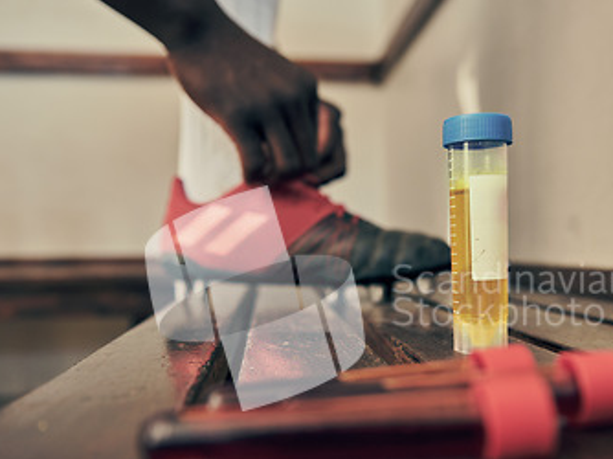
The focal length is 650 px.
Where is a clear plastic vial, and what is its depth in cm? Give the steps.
Position in the image: (478, 226)
Edges: (478, 114), (479, 347)
Apparent span = √((479 − 478)² + (347 − 114)²) = 233 px
Physical span ≈ 12.0 cm
Distance from the camera = focal length × physical span / apparent span = 650 × 12.0 / 233 = 33.5 cm
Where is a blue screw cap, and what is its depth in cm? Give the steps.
Position in the image: (478, 129)
Edges: (443, 131), (511, 127)
Apparent span = √((511 − 443)² + (131 − 127)²) = 68 px
Physical span ≈ 3.4 cm
Distance from the camera = focal length × physical span / apparent span = 650 × 3.4 / 68 = 32.5 cm
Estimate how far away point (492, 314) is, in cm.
34.3
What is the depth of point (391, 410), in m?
0.203
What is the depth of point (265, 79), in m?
0.434
